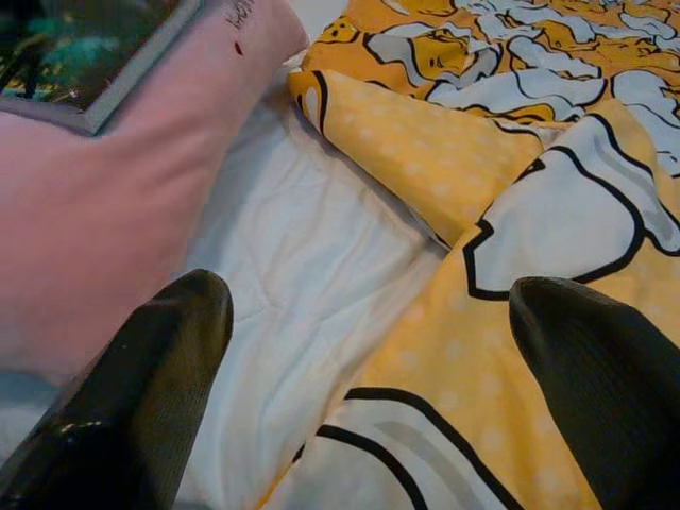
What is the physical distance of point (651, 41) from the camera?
27.37 inches

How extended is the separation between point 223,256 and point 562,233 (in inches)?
8.29

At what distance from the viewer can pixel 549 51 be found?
595mm

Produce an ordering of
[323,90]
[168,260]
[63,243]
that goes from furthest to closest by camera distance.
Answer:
[323,90] → [168,260] → [63,243]

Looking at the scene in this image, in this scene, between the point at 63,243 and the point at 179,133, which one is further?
the point at 179,133

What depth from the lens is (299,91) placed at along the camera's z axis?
39.3 centimetres

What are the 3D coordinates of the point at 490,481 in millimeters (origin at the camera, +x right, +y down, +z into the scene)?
(72, 110, 206)

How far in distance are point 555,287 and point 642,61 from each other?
72.1 cm

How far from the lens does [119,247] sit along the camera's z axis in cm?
20.1

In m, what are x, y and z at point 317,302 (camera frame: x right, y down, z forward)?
(-0.014, 0.031, 0.273)

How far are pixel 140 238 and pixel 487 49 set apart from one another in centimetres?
52.1

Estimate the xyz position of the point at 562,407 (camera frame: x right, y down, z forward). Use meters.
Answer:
(0.044, 0.030, 0.085)

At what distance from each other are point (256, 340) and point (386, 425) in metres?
0.089

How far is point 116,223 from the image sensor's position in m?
0.201

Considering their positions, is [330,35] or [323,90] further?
[330,35]

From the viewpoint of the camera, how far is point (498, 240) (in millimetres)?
250

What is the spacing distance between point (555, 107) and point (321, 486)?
437 mm

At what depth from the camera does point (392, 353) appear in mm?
229

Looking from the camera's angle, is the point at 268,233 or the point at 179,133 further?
the point at 268,233

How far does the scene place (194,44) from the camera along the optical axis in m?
0.271

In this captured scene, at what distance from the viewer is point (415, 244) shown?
31.2 centimetres

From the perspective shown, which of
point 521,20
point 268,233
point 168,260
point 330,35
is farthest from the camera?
point 521,20

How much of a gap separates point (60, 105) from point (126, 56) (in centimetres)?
5.1
